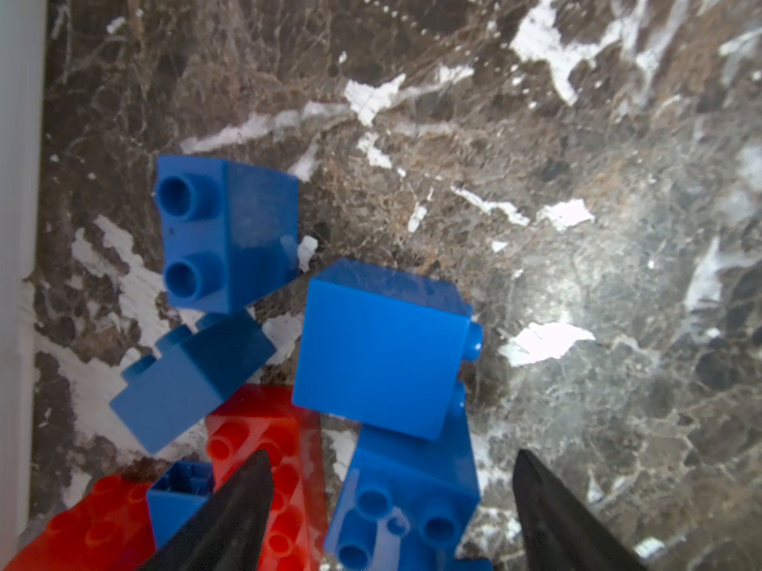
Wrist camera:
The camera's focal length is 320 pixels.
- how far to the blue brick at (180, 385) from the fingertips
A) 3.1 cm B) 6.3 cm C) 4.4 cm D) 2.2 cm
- B
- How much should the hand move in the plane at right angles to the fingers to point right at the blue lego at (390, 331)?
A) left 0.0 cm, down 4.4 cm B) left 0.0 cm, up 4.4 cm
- B
